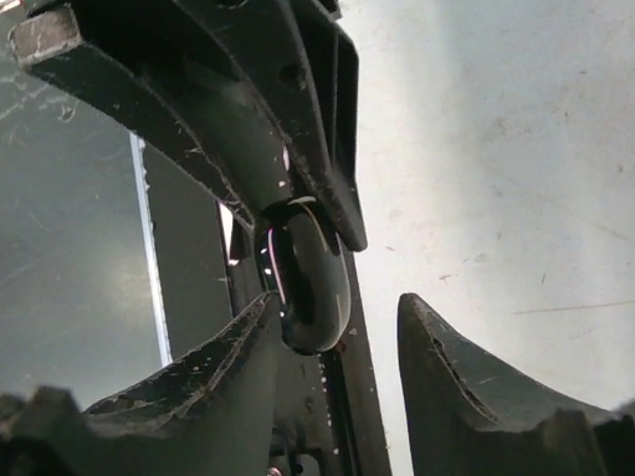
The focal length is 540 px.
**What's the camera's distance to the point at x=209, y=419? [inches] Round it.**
Approximately 3 in

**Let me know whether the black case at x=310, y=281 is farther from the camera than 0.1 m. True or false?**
True

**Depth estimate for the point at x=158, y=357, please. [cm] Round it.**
Approximately 41 cm

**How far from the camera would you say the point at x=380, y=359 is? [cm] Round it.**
Approximately 35 cm

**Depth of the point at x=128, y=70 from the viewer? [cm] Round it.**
Approximately 14 cm

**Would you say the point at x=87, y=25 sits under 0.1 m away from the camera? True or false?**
False

